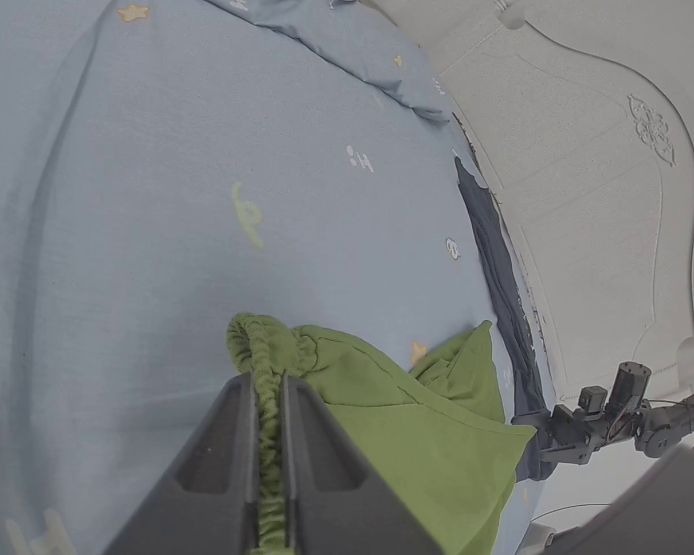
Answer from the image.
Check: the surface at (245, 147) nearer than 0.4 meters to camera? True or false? True
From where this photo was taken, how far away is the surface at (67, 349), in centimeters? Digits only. 9.8
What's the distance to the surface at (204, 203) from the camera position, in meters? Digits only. 0.177
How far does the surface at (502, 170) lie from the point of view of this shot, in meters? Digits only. 0.938
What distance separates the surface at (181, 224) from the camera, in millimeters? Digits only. 160
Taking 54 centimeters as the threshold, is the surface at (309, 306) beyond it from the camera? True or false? False
